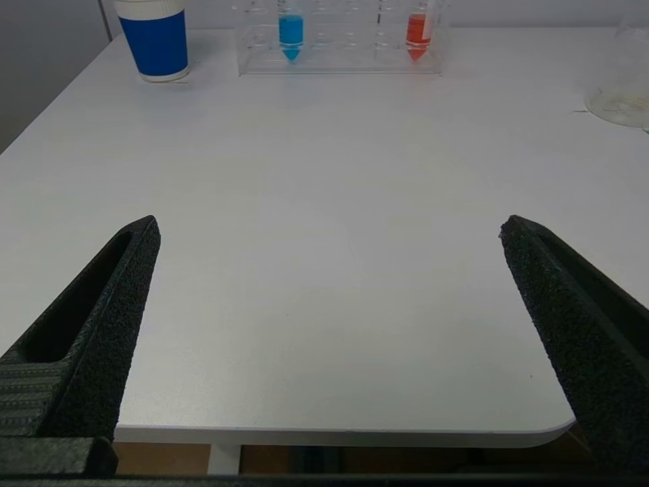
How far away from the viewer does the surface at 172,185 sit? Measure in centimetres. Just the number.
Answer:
35.7
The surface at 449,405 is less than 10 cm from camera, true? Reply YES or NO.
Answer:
NO
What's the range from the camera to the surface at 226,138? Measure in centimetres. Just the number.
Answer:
41.3
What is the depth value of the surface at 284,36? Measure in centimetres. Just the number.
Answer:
50.9
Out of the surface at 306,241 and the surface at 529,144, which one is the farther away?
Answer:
surface at 529,144
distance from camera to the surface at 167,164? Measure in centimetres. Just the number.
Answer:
38.1
